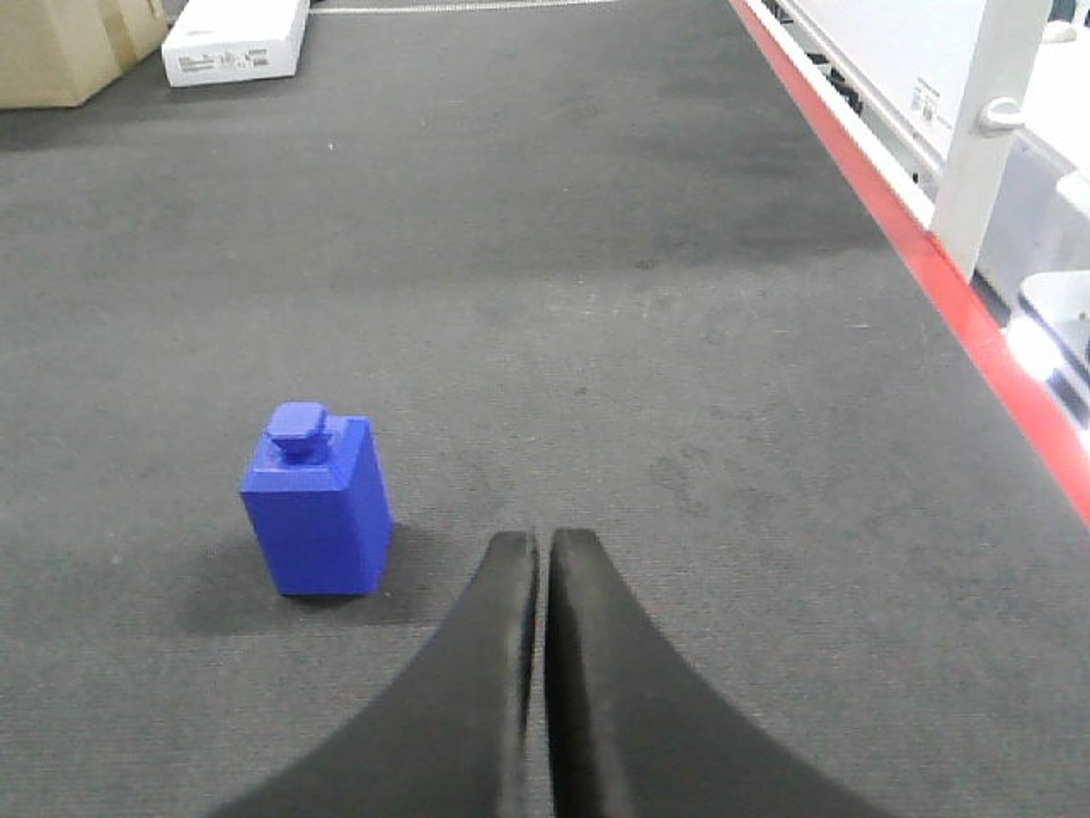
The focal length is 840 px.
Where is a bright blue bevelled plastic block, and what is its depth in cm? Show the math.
Pixel: (312, 484)
Opposite edges: (250, 516), (382, 485)
Apparent size = √((382 - 250)² + (516 - 485)²) = 136 px
Physical size ≈ 5.9 cm
Distance from the camera = focal length × physical size / apparent size = 840 × 5.9 / 136 = 36.4 cm
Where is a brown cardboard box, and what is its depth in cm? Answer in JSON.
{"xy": [65, 50], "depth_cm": 87.8}
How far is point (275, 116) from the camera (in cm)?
86.4
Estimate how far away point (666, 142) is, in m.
0.768
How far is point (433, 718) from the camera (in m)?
0.074
